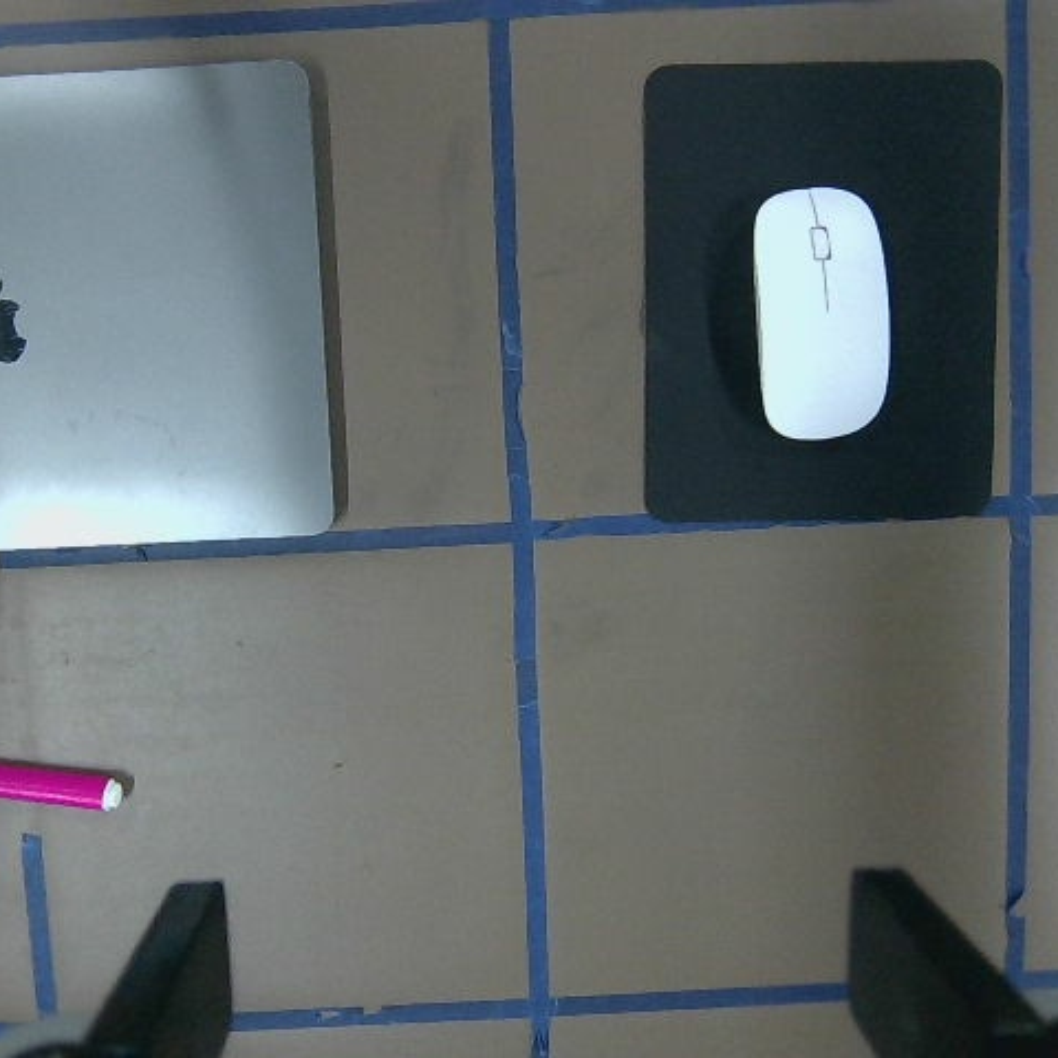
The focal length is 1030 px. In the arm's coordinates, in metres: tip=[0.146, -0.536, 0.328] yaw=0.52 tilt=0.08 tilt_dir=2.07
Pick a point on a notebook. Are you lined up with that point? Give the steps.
Notebook: at (38, 314)
Where the gripper would land: (483, 625)
Gap right in the image: about -0.202 m
Gap up in the image: about 0.150 m
Image right, in the arm's axes = (cos(yaw), sin(yaw)) = (cos(0.52), sin(0.52)) = (0.868, 0.497)
Image up, in the arm's axes = (-sin(yaw), cos(yaw)) = (-0.497, 0.868)
Move = gap right * image right + gap up * image up = -0.202 * (0.868, 0.497) + 0.150 * (-0.497, 0.868) = (-0.250, 0.030) m
Goal = tip + move = (0.146, -0.536) + (-0.250, 0.030) = (-0.104, -0.506) m
Length of the move = sqrt((-0.250)^2 + 0.030^2) = 0.252 m
Lined up (within 0.02 m)? 0.252 >= 0.02, so no
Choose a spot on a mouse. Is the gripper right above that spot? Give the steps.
Mouse: at (821, 270)
Where the gripper would land: (483, 625)
Gap right in the image: about 0.150 m
Gap up in the image: about 0.159 m
Image right, in the arm's axes = (cos(yaw), sin(yaw)) = (cos(0.52), sin(0.52)) = (0.868, 0.497)
Image up, in the arm's axes = (-sin(yaw), cos(yaw)) = (-0.497, 0.868)
Move = gap right * image right + gap up * image up = 0.150 * (0.868, 0.497) + 0.159 * (-0.497, 0.868) = (0.051, 0.213) m
Goal = tip + move = (0.146, -0.536) + (0.051, 0.213) = (0.197, -0.323) m
Length of the move = sqrt(0.051^2 + 0.213^2) = 0.219 m
Lined up (within 0.02 m)? 0.219 >= 0.02, so no
